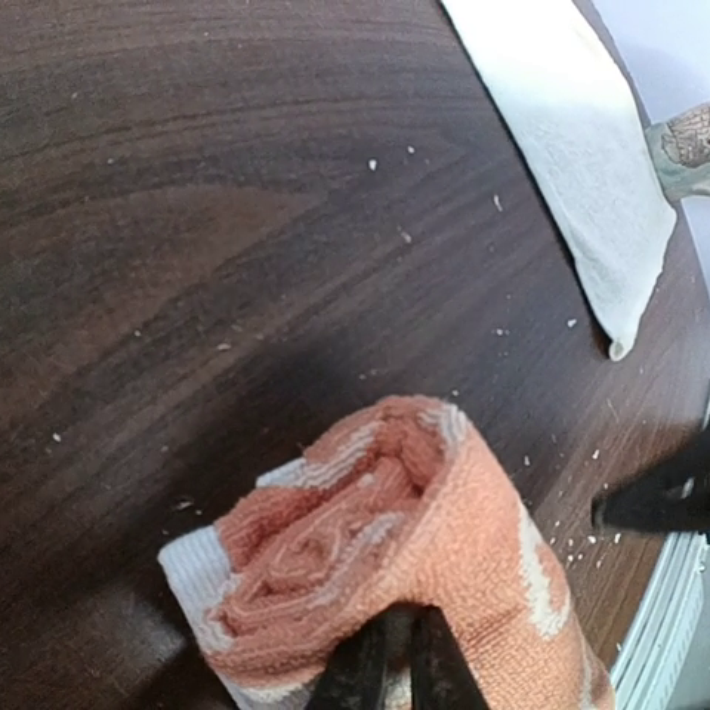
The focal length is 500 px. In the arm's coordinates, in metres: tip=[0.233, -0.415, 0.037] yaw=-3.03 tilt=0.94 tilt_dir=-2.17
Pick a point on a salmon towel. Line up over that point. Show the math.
Salmon towel: at (400, 509)
Spot straight below the gripper: (318, 601)
Offset right in the image ~ -0.006 m (as if seen from straight overhead; perspective puts the point's pixel right of the landing spot)
Offset up in the image ~ 0.026 m
Image right, in the arm's axes = (cos(yaw), sin(yaw)) = (cos(-3.03), sin(-3.03)) = (-0.994, -0.111)
Image up, in the arm's axes = (-sin(yaw), cos(yaw)) = (0.111, -0.994)
Move = offset right * image right + offset up * image up = -0.006 * (-0.994, -0.111) + 0.026 * (0.111, -0.994) = (0.009, -0.025) m
Target = tip + move = (0.233, -0.415) + (0.009, -0.025) = (0.242, -0.440) m
Distance to move = sqrt(0.009**2 + (-0.025)**2) = 0.027 m
Lined up before the move (within 0.02 m)? 0.027 >= 0.02, so no
